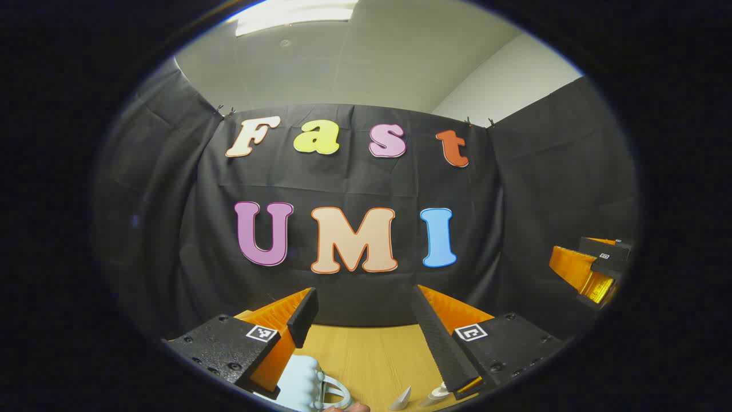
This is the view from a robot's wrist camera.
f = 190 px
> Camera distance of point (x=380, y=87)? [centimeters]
186.5
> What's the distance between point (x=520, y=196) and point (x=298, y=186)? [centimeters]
110.0
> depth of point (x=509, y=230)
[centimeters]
68.1
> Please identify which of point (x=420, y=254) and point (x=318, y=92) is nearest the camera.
point (x=420, y=254)
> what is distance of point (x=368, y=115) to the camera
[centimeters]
86.8
